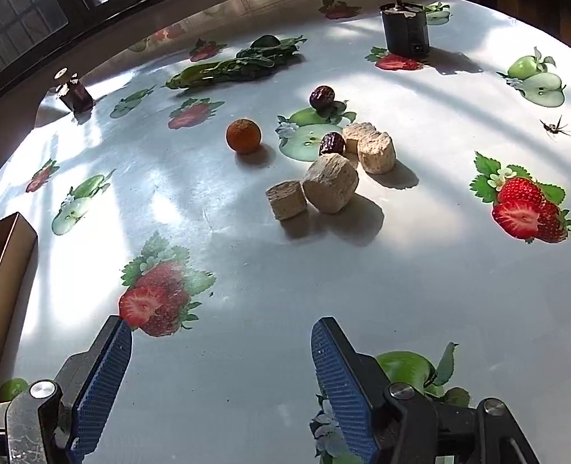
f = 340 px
Is pixel (264, 120) more remote from the camera than pixel (336, 43)? No
Could you check which is nearer to the camera, pixel (426, 45) or pixel (73, 61)? Pixel (426, 45)
Tell me how far into the scene pixel (357, 19) sits, measured from the camera. 19.6 inches
Depth of pixel (482, 314) from the viewer? 6.3 inches
Tell me how far into the scene pixel (422, 8) sits, measured from the camera. 13.4 inches
Between pixel (482, 314) and pixel (336, 43), what's the distance? 16.6 inches
Using depth, how far is pixel (422, 8) from pixel (73, 61)? 52.7 inches
